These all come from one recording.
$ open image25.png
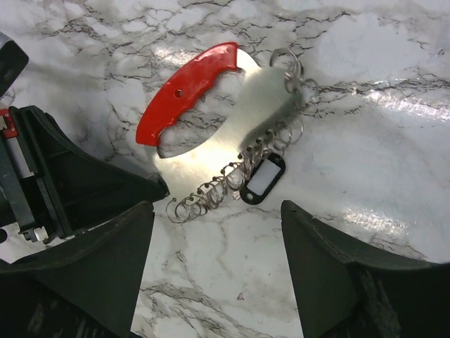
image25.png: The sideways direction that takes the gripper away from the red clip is right.
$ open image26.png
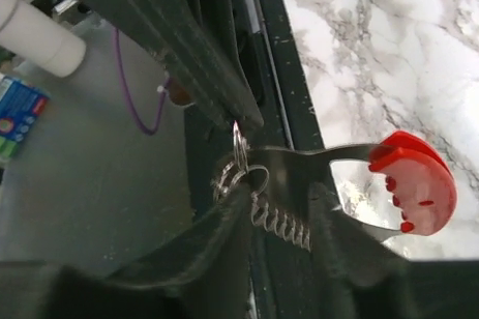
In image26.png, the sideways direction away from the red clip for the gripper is left.
